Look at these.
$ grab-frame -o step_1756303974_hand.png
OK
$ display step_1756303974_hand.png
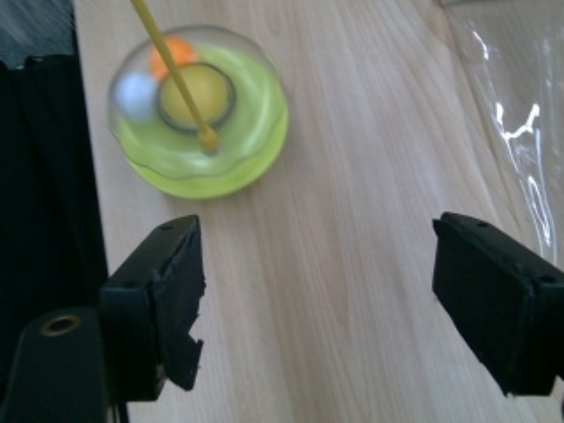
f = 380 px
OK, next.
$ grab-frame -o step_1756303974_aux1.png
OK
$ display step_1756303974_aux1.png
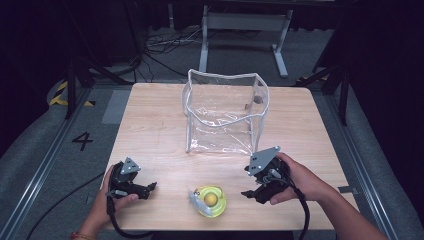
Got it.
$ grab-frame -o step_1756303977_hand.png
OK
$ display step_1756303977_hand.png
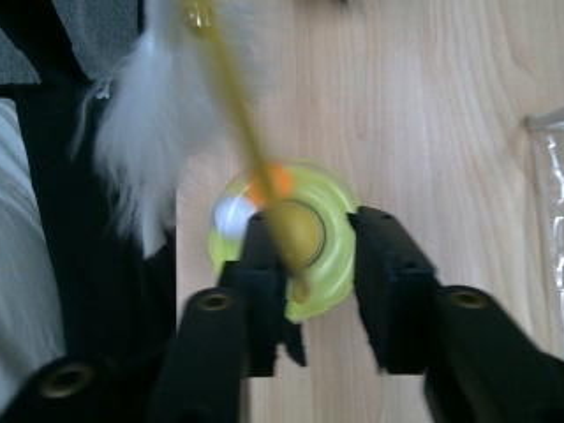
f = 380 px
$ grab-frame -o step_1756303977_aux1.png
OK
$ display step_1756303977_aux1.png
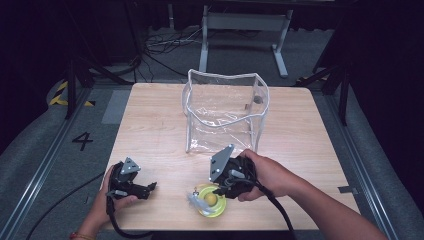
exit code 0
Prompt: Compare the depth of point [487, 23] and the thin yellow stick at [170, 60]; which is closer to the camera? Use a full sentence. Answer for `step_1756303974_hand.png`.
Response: In the comparison between point [487, 23] and the thin yellow stick at [170, 60], the closer to the camera is the thin yellow stick at [170, 60].

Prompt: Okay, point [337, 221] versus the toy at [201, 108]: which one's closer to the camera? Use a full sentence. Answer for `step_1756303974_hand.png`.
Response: Out of point [337, 221] and the toy at [201, 108], closest to the camera is the toy at [201, 108].

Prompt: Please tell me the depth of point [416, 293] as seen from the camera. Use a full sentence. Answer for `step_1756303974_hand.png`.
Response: The z-distance from the camera to point [416, 293] is 22.2cm.

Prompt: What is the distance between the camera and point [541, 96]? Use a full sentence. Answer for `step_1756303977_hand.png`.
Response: The scene depth at point [541, 96] is 27.7cm.

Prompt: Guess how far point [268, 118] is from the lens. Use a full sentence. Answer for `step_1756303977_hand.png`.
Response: In camera coordinates, point [268, 118] has a depth of 26.5cm.

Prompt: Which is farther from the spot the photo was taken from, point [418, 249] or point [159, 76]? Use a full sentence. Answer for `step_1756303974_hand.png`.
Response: Between point [418, 249] and point [159, 76], the one lying at greater depth is point [418, 249].

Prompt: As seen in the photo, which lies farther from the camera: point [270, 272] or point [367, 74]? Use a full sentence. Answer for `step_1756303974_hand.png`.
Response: Comparing how far point [270, 272] and point [367, 74] are from the camera, the farther is point [367, 74].

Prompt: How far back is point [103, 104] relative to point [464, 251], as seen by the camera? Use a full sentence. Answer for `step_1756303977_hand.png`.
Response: Measured from the camera, point [103, 104] sits behind point [464, 251] by 5.8cm.

